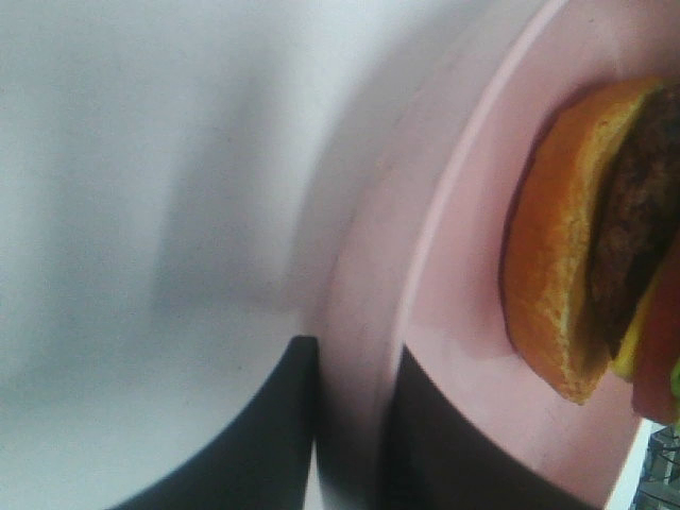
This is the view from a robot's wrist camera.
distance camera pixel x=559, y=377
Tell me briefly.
Estimated at 0.146 metres.

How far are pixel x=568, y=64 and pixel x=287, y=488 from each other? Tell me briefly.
Somewhere around 0.123 metres.

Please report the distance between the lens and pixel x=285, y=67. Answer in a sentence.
It's roughly 0.129 metres from the lens.

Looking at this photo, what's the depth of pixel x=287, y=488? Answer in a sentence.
The camera is 0.063 metres from pixel x=287, y=488.

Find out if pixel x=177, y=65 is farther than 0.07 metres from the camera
Yep

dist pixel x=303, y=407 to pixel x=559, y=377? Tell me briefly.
Approximately 0.088 metres.

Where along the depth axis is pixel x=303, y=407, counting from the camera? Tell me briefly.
Approximately 0.089 metres.

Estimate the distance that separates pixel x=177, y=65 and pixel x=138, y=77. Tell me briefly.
Roughly 0.009 metres in a straight line.

